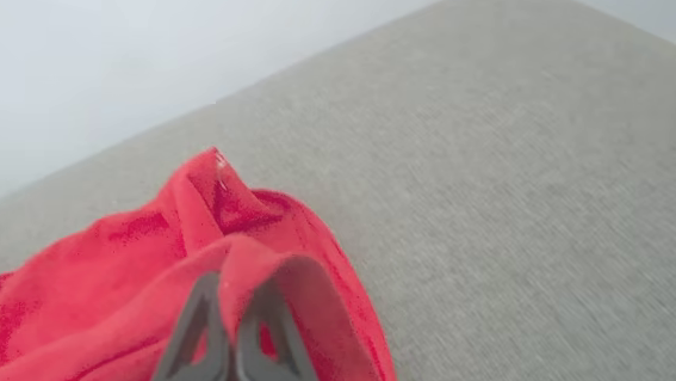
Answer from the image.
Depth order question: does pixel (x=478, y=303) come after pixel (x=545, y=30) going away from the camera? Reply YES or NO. NO
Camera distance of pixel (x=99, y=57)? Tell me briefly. Around 56.4 cm.
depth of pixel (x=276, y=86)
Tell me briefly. Looks like 45.1 cm.
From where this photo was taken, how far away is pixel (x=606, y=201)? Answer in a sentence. The depth is 28.6 cm.
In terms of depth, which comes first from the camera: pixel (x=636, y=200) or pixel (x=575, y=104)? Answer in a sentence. Pixel (x=636, y=200) sits closer.
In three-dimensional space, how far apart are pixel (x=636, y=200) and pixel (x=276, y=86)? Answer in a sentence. I get 25.9 cm.
